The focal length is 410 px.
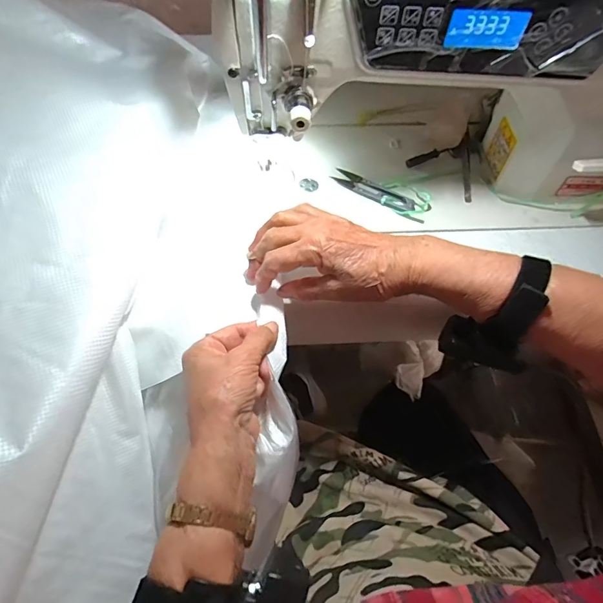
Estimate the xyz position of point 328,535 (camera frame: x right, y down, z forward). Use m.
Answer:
(0.027, 0.231, 0.406)

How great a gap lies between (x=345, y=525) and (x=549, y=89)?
1.435ft

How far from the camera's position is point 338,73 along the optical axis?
13.00 inches

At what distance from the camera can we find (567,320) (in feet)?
0.953

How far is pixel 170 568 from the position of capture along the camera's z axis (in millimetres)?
239

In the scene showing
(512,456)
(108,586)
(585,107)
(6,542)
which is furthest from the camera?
(512,456)

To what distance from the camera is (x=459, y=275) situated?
0.314 metres

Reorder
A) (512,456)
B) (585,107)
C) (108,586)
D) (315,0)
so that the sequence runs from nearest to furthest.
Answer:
(315,0)
(108,586)
(585,107)
(512,456)

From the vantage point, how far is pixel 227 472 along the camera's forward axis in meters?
0.265

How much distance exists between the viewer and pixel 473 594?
0.286 meters

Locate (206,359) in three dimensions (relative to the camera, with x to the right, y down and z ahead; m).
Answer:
(-0.071, 0.043, 0.306)

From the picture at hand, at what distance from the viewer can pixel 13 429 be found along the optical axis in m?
0.238

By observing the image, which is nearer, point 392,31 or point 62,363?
point 62,363

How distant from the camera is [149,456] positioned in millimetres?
354

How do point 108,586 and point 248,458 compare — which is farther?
point 108,586

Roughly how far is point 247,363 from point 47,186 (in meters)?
0.207

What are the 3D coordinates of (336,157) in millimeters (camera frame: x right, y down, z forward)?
(40, -167, 478)

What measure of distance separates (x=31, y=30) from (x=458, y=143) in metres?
0.456

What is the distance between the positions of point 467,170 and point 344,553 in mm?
416

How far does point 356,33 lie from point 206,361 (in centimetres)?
26.5

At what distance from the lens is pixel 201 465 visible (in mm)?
263

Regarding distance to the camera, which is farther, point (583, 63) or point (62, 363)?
point (583, 63)

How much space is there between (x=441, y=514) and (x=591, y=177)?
37.7 centimetres
